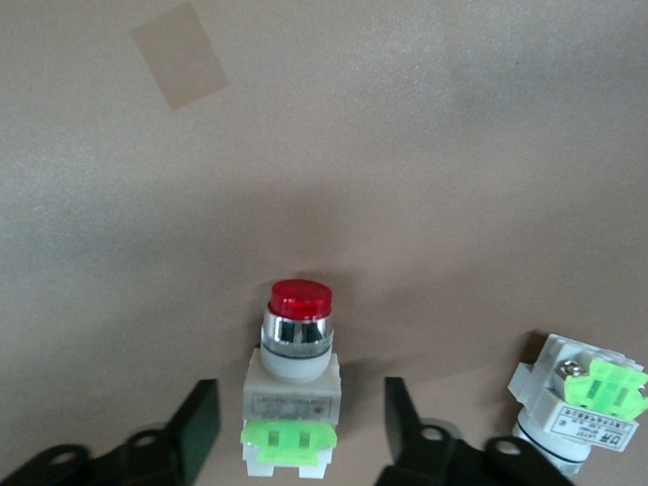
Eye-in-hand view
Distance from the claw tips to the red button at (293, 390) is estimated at 0.022 m.
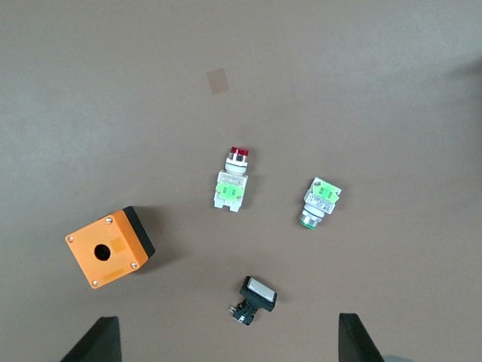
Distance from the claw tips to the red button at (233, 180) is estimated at 0.320 m.
